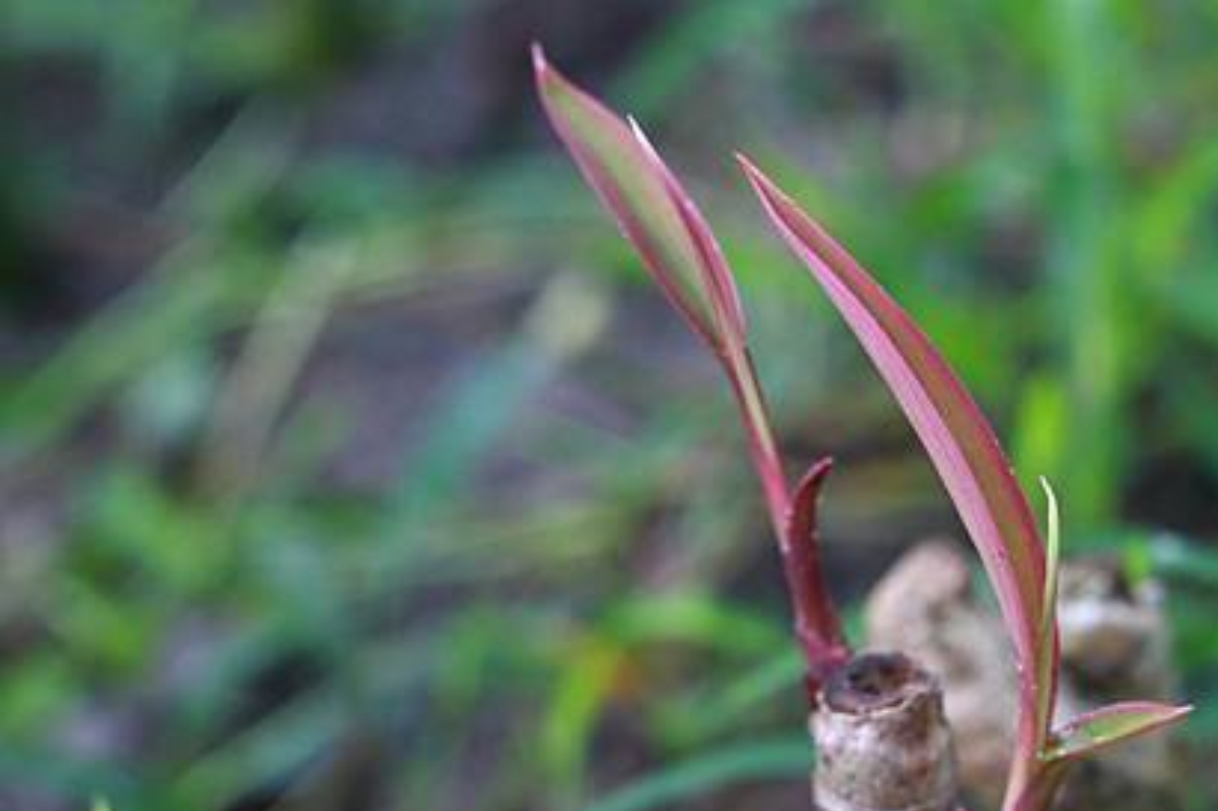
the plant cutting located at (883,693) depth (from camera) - 44.6 centimetres
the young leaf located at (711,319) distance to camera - 43.7 centimetres
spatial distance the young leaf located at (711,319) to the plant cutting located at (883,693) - 5.7 centimetres
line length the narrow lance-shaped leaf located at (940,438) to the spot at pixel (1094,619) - 9.3 centimetres
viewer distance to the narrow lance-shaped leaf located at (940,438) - 41.6 centimetres
